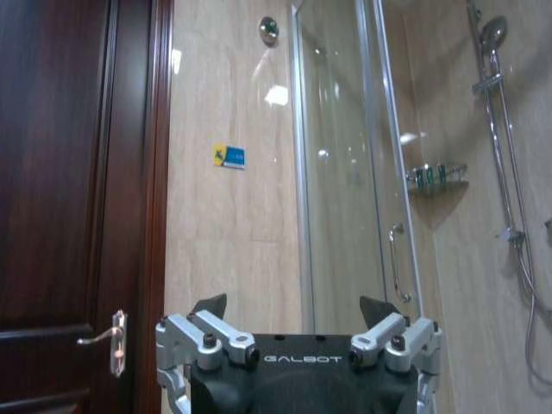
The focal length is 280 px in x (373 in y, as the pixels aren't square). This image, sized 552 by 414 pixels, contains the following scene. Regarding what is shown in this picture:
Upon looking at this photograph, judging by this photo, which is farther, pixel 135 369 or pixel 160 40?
pixel 160 40

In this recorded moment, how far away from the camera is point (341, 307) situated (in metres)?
0.920

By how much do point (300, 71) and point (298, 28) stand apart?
0.156 meters

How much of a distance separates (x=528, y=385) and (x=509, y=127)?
76.9cm

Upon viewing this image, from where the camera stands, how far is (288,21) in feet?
4.116

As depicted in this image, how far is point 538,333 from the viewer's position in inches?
40.59

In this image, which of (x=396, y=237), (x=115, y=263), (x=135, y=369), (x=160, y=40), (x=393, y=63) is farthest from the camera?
(x=393, y=63)

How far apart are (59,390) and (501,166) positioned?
1.693 m

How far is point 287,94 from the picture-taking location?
1.189m

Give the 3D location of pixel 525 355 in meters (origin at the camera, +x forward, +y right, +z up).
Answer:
(1.058, 0.937, -0.414)

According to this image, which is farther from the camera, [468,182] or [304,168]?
[468,182]

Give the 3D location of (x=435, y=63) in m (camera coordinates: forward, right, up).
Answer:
(1.497, 0.839, 0.592)

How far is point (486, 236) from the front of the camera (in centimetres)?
121.4

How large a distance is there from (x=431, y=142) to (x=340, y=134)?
2.486 feet

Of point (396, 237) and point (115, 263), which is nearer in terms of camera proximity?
point (396, 237)

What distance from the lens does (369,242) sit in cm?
81.7

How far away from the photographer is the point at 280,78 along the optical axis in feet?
3.894

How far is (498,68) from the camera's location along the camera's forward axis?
4.009 ft

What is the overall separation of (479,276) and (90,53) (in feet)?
5.468

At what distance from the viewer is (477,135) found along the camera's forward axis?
128.3 centimetres

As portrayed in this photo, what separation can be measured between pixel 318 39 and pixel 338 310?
2.718ft

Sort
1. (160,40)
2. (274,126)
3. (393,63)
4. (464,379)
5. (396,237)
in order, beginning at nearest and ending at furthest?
(396,237)
(160,40)
(274,126)
(464,379)
(393,63)

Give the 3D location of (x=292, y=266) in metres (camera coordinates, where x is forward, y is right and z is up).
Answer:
(1.046, 0.051, -0.156)
